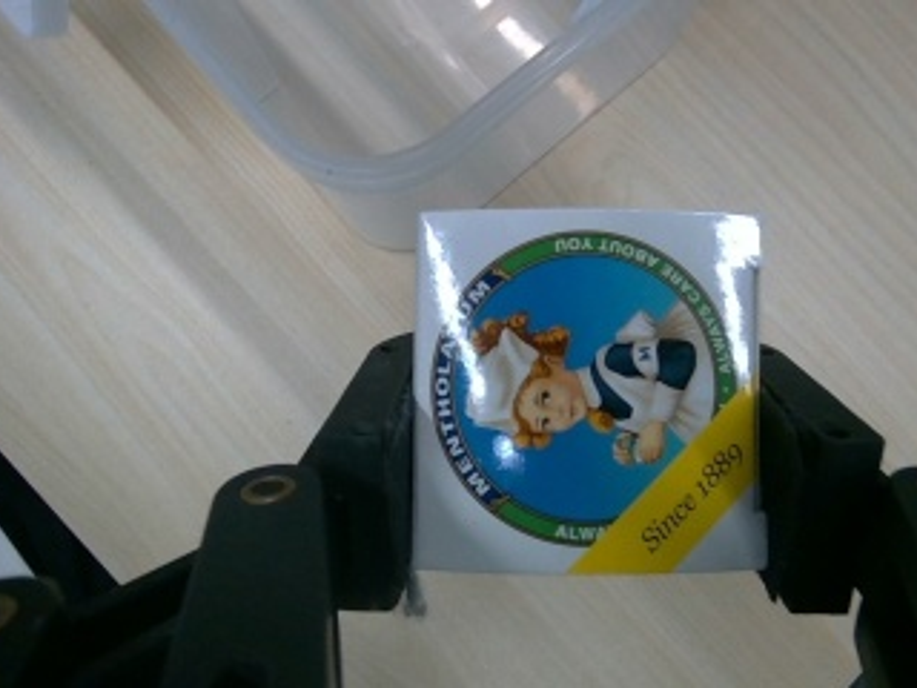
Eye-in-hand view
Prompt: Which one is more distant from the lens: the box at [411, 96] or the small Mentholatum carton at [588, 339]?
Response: My answer is the box.

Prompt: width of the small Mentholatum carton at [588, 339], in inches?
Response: Approximately 1.8 inches.

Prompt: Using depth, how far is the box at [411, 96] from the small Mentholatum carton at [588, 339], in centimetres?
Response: Just about 21.1 centimetres.

